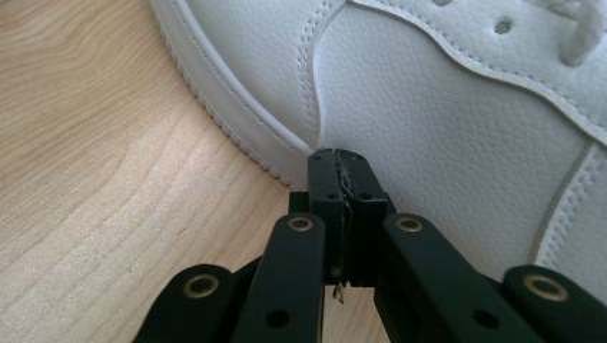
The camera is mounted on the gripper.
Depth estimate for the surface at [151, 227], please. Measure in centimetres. Roughly 10.9 cm
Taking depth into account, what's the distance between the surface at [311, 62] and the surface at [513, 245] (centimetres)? Roughly 7.3 cm
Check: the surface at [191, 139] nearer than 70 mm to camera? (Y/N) N
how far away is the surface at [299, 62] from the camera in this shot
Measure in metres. Roughly 0.092 m
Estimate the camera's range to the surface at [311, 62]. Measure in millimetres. Roughly 91 mm
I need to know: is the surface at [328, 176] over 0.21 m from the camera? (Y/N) N
